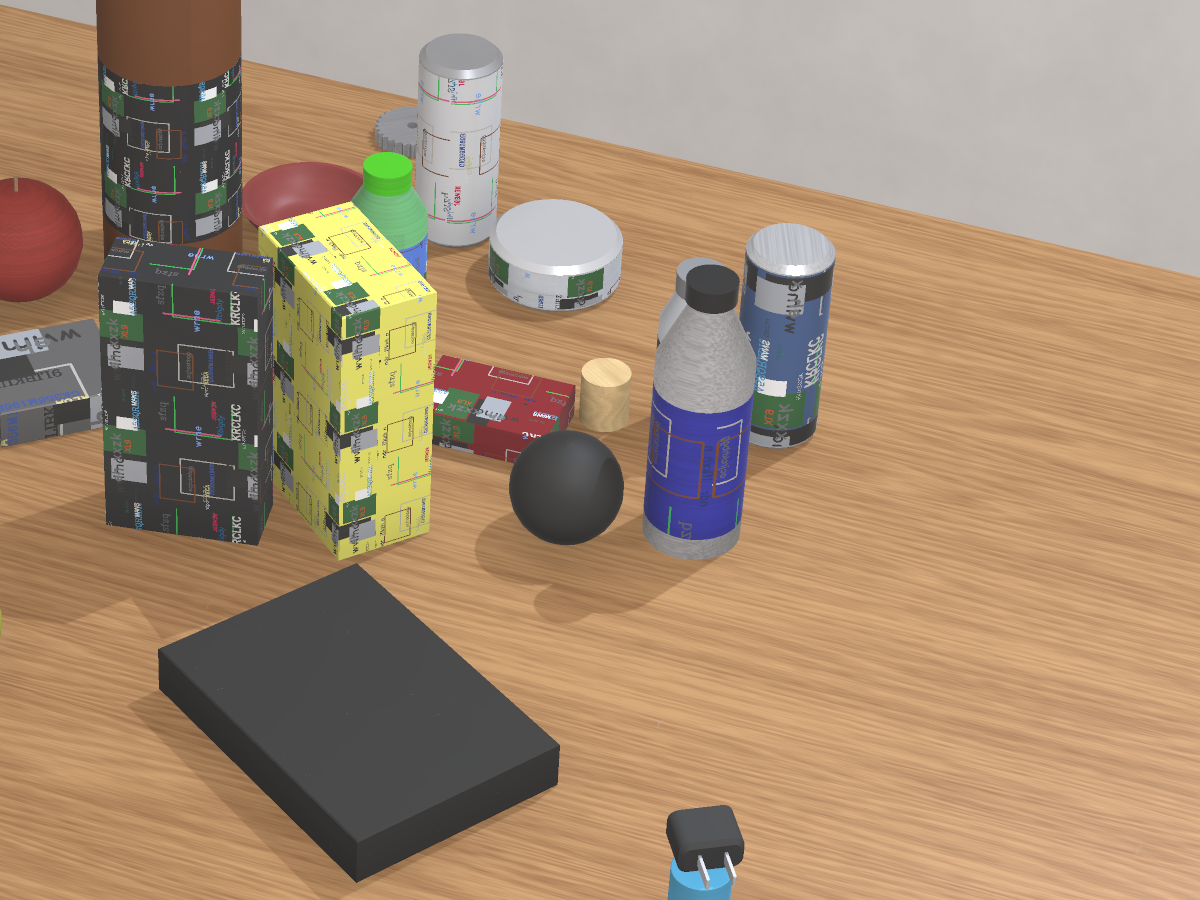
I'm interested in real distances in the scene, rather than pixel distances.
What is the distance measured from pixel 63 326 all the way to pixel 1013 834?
67.7cm

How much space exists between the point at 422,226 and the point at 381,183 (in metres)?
0.041

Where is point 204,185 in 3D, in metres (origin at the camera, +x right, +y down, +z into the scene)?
(-0.245, -0.164, 2.286)

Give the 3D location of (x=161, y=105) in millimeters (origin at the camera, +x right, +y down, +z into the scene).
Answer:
(-266, -209, 2243)

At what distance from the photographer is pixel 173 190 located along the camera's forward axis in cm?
228.0

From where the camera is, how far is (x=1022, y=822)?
1.980 m

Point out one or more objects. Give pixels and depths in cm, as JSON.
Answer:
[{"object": "charger", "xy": [705, 840], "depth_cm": 170.6}, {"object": "cylinder", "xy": [605, 394], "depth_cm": 222.2}]

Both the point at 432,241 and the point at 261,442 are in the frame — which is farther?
the point at 432,241

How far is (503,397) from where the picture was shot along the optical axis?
2.221 m

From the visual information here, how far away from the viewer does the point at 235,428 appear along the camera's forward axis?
2083 millimetres

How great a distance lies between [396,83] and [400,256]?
670mm

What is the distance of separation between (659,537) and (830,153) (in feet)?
1.873

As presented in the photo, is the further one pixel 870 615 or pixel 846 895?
pixel 870 615

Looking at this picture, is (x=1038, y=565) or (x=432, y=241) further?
(x=432, y=241)

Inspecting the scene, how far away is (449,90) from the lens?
2314 mm

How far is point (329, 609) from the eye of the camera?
6.705 feet

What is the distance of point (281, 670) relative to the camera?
78.75 inches

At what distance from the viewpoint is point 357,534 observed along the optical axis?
2.121 m
